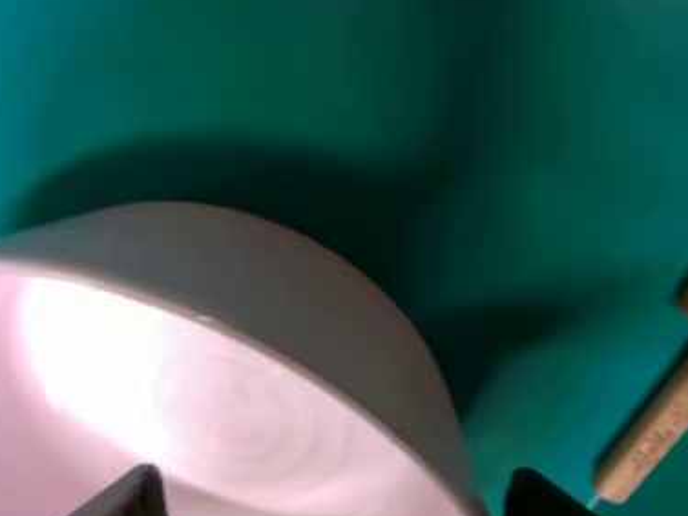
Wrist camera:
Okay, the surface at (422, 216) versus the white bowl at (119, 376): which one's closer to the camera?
The surface at (422, 216), by the look of it.
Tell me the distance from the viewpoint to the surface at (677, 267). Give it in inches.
About 3.9 inches from the camera.
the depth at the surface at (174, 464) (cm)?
Maybe 13.4 centimetres.
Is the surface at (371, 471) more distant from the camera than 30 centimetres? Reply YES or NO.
NO.
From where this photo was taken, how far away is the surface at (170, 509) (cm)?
13.3 centimetres or so.
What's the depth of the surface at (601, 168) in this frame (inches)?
I'd estimate 3.8 inches.
